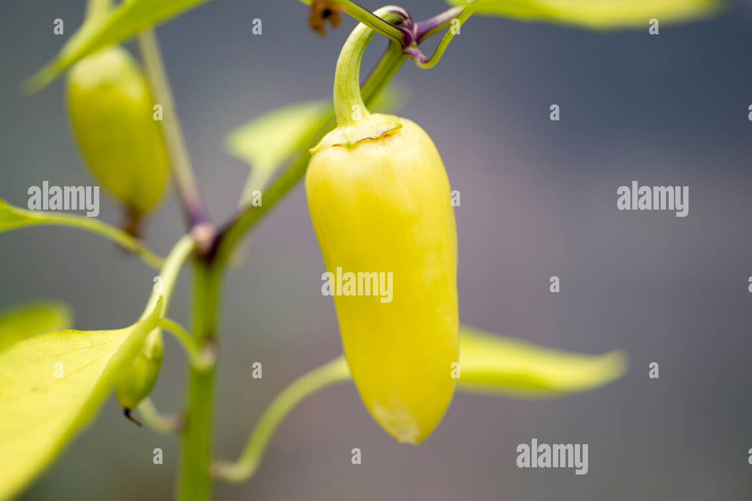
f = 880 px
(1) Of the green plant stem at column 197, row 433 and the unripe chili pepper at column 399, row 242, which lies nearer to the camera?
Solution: The unripe chili pepper.
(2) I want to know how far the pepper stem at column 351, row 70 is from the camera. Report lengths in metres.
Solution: 0.145 m.
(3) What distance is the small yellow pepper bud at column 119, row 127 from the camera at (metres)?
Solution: 0.205 m.
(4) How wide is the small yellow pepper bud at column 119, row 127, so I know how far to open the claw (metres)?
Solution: 0.019 m.
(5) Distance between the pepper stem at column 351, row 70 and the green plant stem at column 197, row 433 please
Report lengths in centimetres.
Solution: 8.9 cm.
